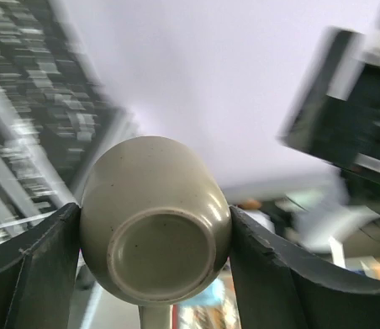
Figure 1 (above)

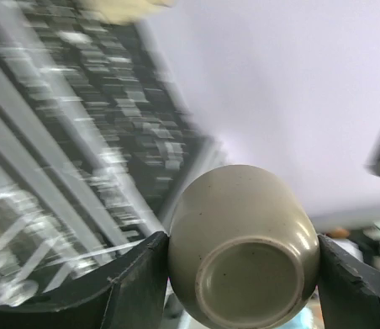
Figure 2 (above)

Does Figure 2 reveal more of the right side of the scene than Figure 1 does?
No

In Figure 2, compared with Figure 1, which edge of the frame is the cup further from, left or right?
Left

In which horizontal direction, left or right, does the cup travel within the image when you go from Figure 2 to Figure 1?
Left

